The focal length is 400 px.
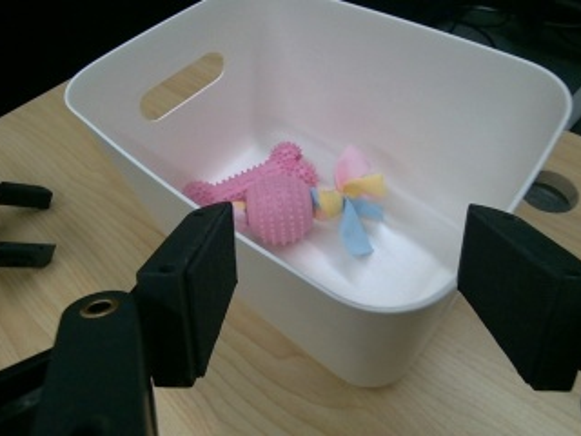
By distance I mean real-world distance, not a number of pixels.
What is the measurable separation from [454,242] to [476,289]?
0.760 feet

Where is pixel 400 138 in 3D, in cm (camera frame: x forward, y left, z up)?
(31.2, -8.9, 6.3)

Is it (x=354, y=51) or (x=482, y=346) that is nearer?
(x=482, y=346)

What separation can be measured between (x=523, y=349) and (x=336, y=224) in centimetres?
26.5

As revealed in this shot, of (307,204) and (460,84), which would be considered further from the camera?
(307,204)

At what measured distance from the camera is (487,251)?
84 millimetres

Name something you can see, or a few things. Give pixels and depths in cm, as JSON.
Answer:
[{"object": "pink spiked chew toy", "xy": [267, 195], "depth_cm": 30.4}]

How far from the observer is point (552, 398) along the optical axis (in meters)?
0.239

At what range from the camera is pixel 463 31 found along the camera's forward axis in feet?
5.256

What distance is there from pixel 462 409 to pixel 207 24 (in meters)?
0.328

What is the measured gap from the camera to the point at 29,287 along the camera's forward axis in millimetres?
346

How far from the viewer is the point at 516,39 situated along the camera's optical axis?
152.9 centimetres

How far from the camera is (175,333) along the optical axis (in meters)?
0.071

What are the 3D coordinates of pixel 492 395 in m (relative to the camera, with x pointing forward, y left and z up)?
(0.245, -0.131, -0.114)

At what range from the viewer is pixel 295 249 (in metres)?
0.327

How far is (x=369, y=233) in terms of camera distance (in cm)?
32.6

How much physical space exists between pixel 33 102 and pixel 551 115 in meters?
0.563

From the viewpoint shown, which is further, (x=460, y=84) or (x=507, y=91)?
(x=460, y=84)
